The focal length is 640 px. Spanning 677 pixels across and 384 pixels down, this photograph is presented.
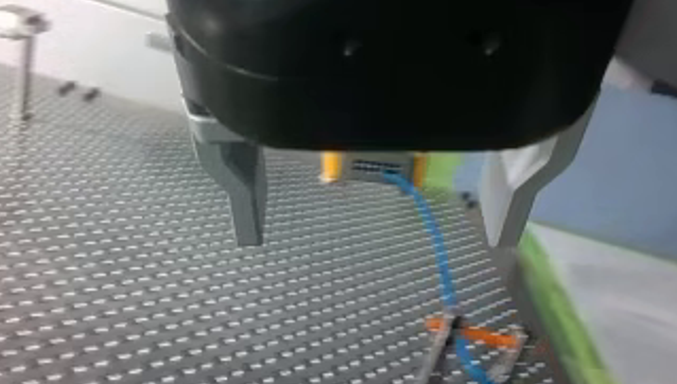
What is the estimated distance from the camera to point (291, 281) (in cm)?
53.5

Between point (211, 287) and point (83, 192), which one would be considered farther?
point (83, 192)

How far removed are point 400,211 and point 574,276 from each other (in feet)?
0.69

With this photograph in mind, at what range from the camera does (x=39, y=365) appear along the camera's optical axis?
0.37 meters

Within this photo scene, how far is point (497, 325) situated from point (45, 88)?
23.40 inches

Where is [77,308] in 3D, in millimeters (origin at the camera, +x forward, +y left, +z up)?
(420, 171, -76)

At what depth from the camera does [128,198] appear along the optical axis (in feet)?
1.91

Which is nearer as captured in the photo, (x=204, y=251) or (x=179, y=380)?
(x=179, y=380)

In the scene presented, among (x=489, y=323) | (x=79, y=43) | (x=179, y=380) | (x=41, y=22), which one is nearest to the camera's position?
(x=179, y=380)

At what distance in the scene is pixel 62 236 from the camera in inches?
19.48

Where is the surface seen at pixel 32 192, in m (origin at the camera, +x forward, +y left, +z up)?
(0.543, 0.258, 0.000)

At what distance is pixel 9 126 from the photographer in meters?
0.65

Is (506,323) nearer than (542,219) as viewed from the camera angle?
Yes

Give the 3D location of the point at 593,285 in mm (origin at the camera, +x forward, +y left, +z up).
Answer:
(735, -288, -106)

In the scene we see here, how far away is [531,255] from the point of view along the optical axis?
29.47 inches

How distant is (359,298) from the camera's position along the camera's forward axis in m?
0.54

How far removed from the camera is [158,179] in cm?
64.0

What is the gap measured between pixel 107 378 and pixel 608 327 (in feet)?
1.59

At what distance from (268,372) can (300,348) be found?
0.04 meters

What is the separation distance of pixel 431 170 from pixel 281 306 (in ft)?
1.42

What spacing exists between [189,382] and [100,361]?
0.05 metres

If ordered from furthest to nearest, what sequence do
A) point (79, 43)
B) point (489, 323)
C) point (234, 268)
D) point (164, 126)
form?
point (79, 43) > point (164, 126) > point (489, 323) > point (234, 268)

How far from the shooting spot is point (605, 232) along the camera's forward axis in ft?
3.23
